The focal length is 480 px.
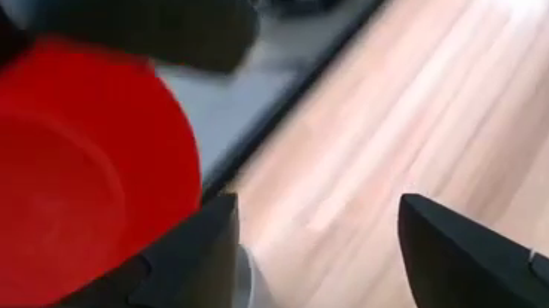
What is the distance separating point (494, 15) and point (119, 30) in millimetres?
465

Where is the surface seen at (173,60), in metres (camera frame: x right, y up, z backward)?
(-0.022, 0.021, -0.106)

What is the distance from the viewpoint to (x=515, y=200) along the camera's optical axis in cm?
30.1

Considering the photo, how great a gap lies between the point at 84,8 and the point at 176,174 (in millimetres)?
110

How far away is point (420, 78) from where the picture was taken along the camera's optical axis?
0.462m

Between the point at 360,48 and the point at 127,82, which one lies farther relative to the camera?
the point at 360,48

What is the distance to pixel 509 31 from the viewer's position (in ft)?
1.436

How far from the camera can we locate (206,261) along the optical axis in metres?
0.079

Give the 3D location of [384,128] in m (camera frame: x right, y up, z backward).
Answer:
(0.099, 0.023, -0.432)

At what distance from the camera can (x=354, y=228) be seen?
36.1 centimetres

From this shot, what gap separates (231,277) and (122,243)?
10.9 centimetres

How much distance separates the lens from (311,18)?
3387 mm

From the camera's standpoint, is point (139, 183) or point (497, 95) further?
point (497, 95)

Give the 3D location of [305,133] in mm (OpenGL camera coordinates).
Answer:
(32, 22, -501)

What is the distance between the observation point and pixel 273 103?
1.824ft

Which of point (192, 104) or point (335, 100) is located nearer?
point (335, 100)

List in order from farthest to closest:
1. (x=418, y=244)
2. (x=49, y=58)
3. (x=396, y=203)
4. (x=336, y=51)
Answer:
(x=336, y=51) → (x=396, y=203) → (x=49, y=58) → (x=418, y=244)

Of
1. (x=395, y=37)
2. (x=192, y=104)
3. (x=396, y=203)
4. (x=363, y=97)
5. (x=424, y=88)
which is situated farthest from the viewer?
(x=192, y=104)

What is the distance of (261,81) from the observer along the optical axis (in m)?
3.060

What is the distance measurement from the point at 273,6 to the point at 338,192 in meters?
3.444

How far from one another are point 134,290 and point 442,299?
0.053m

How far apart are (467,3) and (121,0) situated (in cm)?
50.8

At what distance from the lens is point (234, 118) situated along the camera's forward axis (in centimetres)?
286.3
